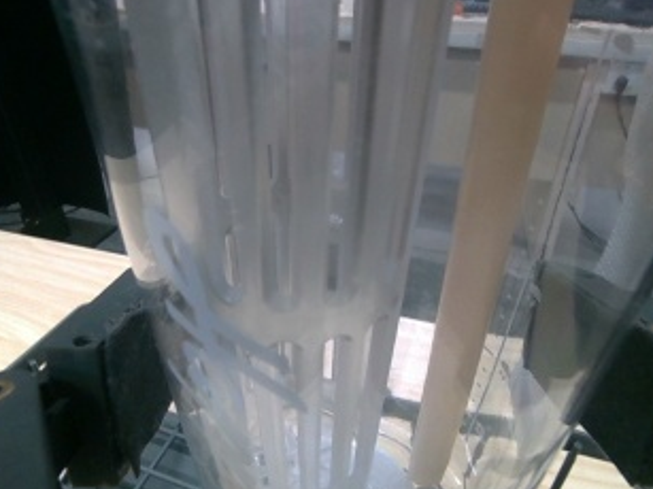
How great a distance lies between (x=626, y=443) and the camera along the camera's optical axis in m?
0.073

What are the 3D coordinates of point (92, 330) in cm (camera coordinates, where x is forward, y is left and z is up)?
(6.7, 3.5, -1.3)

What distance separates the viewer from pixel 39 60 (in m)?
1.128

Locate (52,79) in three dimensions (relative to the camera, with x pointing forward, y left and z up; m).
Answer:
(1.162, 0.701, 0.421)

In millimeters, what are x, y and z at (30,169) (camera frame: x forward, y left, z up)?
(1236, 804, 205)

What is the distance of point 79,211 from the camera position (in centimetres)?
142.8

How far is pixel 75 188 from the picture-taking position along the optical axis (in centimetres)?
131.6

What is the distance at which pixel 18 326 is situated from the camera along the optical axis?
34.4 cm

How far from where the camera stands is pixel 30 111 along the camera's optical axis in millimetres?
1176

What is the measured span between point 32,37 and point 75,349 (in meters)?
1.336

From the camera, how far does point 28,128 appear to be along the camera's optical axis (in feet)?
3.903

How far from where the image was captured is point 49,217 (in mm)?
1324

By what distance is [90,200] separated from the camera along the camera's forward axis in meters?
1.353
